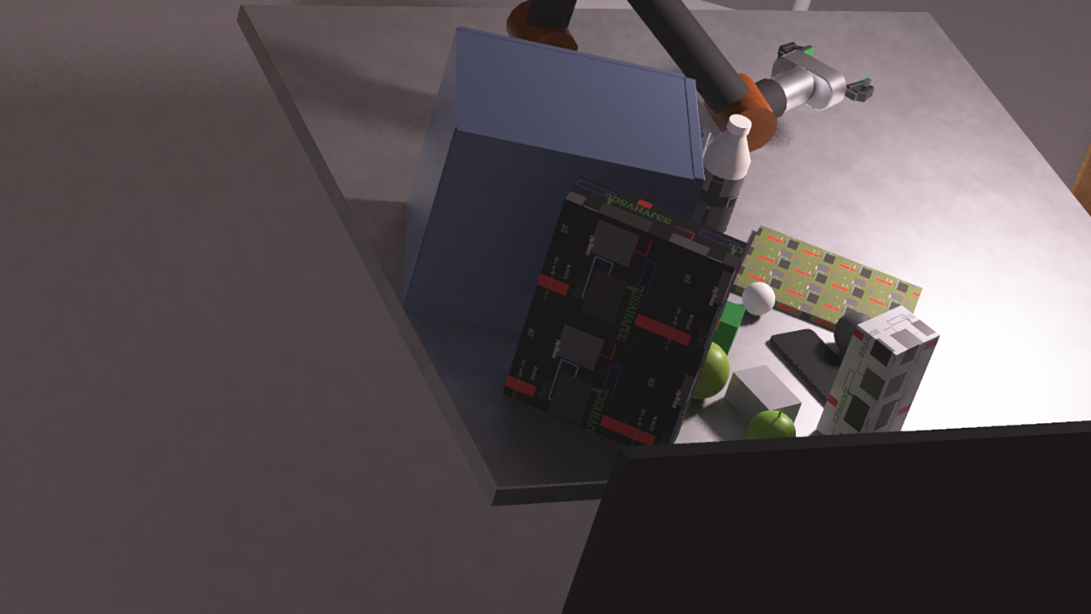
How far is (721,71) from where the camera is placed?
14.058 ft

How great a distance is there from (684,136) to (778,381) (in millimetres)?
329

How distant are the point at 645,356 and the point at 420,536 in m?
1.091

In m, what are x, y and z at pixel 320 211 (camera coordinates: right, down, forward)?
(-0.380, -0.160, 5.424)

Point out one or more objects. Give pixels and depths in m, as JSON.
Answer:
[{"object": "box", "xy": [879, 374], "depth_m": 3.915}]

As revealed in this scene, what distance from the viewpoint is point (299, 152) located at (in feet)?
18.211

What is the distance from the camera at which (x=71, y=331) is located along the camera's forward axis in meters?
4.996

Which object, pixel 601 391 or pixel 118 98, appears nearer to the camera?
pixel 601 391

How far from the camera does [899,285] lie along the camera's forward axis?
4305 mm

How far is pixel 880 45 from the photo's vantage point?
4.833 m

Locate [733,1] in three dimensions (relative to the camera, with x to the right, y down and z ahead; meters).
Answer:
(0.372, -0.604, 6.365)

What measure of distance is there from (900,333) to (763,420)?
0.656ft

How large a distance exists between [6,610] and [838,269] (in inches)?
48.98

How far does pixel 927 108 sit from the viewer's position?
471.9 centimetres

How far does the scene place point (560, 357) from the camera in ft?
12.633

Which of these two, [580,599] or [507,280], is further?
[507,280]

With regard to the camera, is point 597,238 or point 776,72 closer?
point 597,238

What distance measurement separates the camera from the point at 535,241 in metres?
3.930
